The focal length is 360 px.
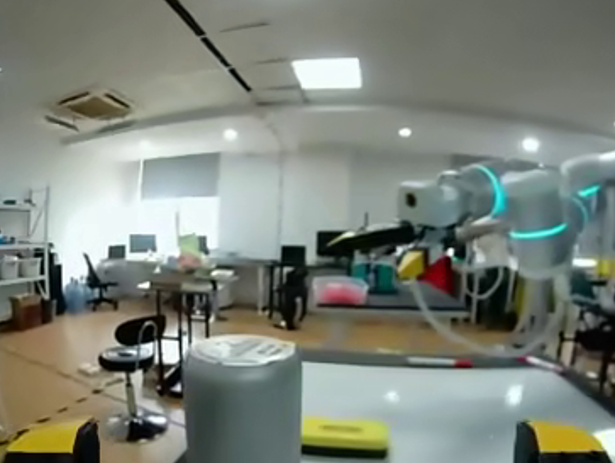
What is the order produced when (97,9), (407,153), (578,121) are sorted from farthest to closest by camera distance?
(407,153), (578,121), (97,9)

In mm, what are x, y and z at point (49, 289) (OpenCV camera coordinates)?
(-3486, 670, 3899)

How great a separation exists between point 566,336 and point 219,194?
453.1cm

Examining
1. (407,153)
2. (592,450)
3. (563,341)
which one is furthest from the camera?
(407,153)

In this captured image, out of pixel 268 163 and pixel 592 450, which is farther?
pixel 268 163

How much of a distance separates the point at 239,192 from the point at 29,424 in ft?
13.259

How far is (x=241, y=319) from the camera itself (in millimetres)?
4525

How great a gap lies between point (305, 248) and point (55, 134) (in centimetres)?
401.5

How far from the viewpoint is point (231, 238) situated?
4.977 metres

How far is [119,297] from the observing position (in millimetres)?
4758

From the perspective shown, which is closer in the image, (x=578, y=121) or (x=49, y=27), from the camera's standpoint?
(x=49, y=27)

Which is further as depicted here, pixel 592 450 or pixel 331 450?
pixel 331 450

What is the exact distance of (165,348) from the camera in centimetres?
267.8

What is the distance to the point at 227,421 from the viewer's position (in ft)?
0.365

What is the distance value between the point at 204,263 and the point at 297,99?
2405mm

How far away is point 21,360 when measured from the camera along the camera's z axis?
2.170m

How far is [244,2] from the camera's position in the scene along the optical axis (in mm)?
2097

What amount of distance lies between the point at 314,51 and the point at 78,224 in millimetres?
4032

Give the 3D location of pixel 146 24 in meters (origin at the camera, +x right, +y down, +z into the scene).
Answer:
(-1.201, -1.600, 2.194)

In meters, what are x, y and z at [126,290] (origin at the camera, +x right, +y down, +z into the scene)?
(-2.688, 0.819, 4.784)

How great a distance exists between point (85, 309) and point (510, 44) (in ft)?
19.110

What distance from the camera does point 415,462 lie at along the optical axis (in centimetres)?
33.1

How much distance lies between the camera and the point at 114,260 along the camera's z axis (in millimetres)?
4841
